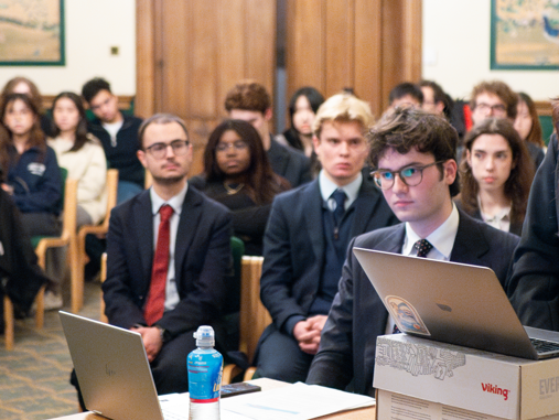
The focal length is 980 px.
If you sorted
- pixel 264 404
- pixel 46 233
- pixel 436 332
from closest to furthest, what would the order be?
pixel 436 332
pixel 264 404
pixel 46 233

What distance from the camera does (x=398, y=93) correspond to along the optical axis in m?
6.43

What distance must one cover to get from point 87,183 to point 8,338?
4.82ft

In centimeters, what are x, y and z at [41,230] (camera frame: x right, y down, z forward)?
(-139, 12, 575)

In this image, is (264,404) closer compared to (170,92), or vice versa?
(264,404)

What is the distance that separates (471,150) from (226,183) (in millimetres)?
1315

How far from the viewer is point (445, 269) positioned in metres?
1.46

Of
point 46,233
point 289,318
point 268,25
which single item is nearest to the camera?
point 289,318

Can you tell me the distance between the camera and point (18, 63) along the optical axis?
8312 mm

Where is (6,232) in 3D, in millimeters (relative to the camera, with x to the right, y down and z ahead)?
(-1400, 113, 5055)

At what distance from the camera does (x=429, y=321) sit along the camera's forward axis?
1.58m

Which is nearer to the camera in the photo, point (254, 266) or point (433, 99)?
point (254, 266)

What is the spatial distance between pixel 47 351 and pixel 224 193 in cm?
142

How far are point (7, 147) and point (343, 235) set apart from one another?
3.41 m

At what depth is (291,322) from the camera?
10.5ft

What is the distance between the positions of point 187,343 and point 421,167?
1.26 metres

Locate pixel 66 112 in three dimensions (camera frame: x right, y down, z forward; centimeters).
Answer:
(-145, -66, 674)

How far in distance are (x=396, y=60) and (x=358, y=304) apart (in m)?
5.90

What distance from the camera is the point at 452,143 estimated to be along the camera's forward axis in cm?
248

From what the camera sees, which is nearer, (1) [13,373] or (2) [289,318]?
(2) [289,318]

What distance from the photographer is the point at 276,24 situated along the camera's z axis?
27.0 feet

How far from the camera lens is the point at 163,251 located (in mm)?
3533

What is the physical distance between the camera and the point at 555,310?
71.1 inches
